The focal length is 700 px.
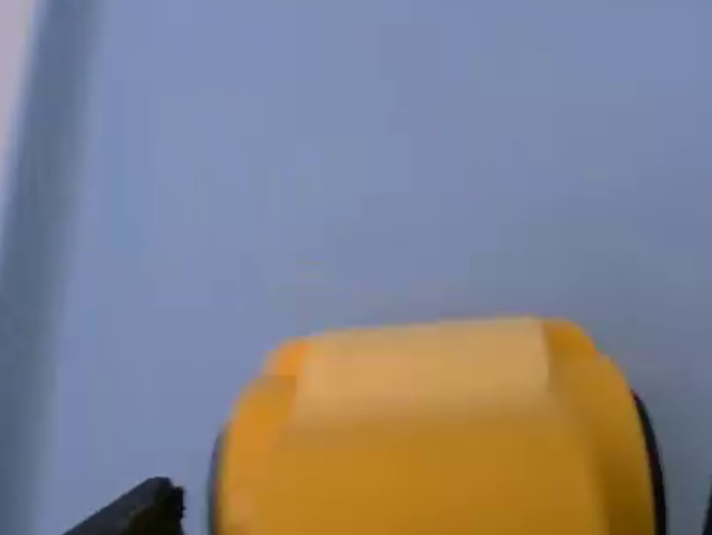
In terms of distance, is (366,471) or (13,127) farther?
(13,127)

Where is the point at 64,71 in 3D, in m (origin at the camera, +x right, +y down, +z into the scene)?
(-0.066, -0.044, 0.166)

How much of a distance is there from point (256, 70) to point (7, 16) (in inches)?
2.67

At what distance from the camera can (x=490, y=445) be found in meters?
0.073

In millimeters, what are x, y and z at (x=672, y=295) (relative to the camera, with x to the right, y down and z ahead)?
(58, 5, 123)

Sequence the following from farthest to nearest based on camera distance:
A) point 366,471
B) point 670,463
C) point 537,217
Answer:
1. point 537,217
2. point 670,463
3. point 366,471

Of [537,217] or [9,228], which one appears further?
[9,228]

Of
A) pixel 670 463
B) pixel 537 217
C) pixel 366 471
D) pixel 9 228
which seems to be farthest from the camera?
pixel 9 228

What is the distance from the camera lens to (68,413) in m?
0.135

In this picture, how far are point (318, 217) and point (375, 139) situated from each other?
0.81 inches

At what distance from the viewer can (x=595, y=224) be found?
0.130 meters

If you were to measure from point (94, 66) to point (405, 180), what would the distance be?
0.257 ft

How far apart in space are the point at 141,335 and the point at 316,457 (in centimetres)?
7.3

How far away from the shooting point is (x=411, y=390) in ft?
0.268

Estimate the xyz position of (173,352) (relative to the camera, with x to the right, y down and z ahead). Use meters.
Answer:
(-0.034, 0.016, 0.135)

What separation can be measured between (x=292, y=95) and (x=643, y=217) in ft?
0.256

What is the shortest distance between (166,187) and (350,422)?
88mm

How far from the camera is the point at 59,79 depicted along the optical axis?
0.166 meters

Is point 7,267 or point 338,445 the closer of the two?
point 338,445

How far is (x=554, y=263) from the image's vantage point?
12.9 centimetres

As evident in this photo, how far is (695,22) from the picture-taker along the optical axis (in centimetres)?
14.3

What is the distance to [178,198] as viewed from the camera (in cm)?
14.8

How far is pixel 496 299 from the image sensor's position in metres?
0.128
